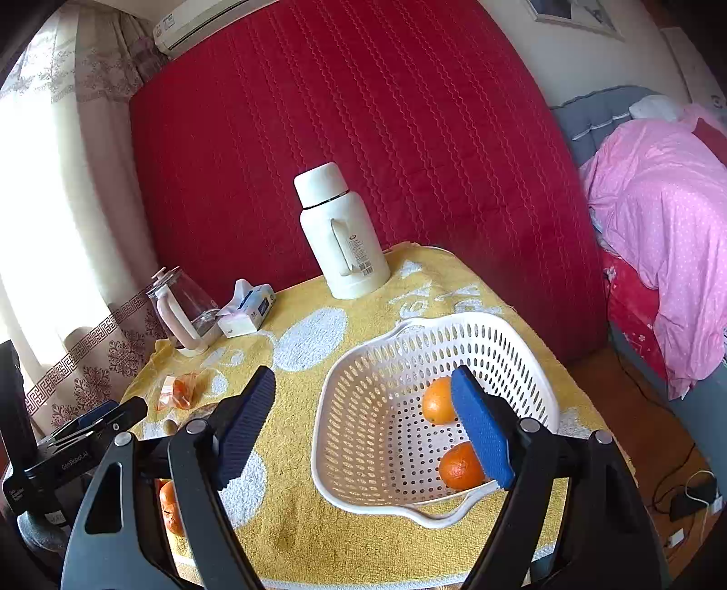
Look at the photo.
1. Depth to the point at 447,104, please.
The range from the camera to the point at 447,104 is 30.2 inches.
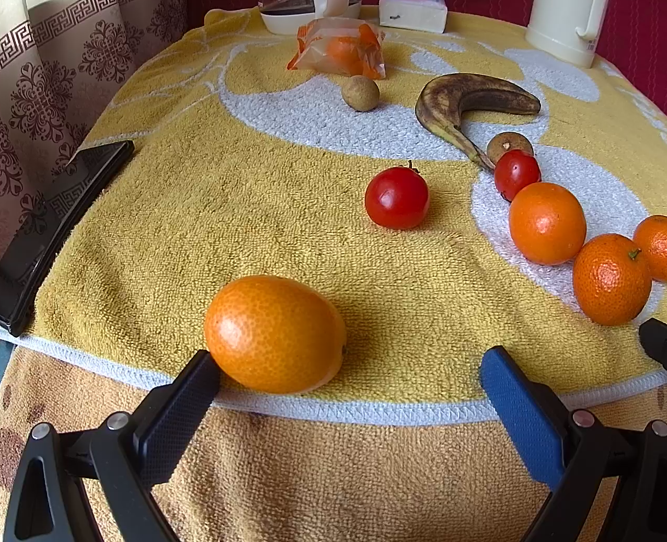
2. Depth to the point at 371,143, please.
The range from the camera to the point at 371,143 is 7.3 inches.
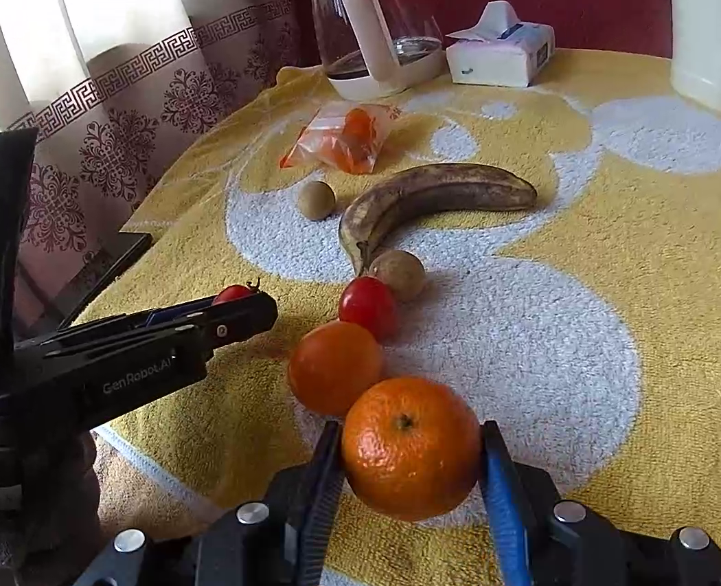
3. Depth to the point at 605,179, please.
The range from the camera to the point at 605,179 is 9.4 inches.
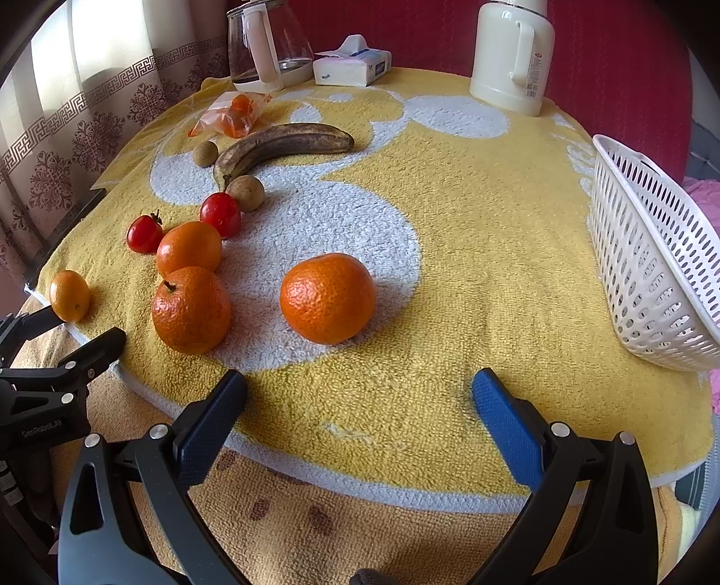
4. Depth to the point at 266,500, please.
The range from the camera to the point at 266,500 is 3.3 inches.
